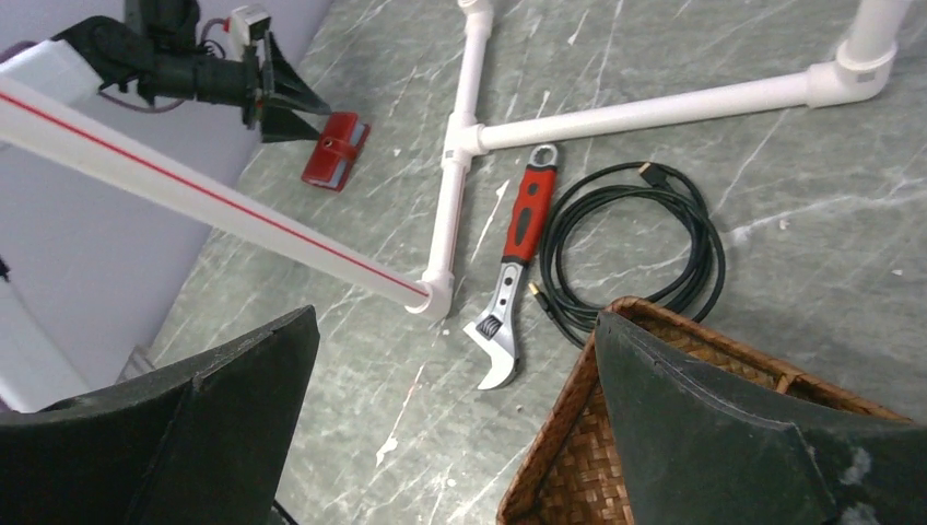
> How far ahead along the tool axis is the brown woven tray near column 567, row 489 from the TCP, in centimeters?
2.1 cm.
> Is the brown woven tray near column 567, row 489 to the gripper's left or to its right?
Confirmed: right.
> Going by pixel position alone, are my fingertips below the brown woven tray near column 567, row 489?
No.
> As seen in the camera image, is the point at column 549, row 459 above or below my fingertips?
The point at column 549, row 459 appears below the fingertips in the camera image.
